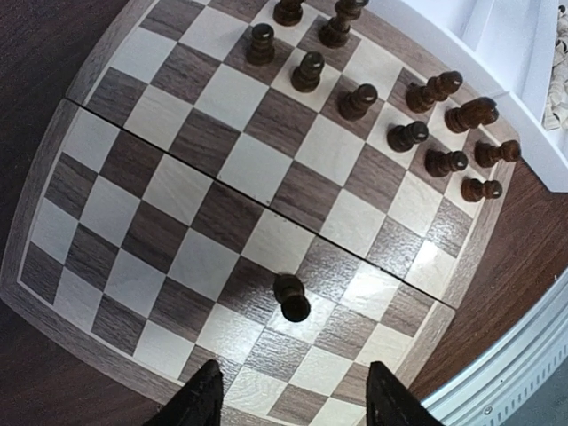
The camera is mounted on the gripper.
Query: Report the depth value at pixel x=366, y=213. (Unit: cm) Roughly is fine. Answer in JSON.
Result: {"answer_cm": 16}
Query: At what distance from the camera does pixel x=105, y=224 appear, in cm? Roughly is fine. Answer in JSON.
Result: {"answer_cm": 14}
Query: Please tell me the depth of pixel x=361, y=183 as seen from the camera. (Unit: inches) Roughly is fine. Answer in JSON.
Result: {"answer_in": 6}
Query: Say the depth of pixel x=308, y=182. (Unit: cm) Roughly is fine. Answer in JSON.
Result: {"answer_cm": 16}
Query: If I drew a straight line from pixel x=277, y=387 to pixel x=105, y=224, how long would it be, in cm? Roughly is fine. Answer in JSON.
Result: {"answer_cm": 14}
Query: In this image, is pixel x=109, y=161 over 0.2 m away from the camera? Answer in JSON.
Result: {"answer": false}
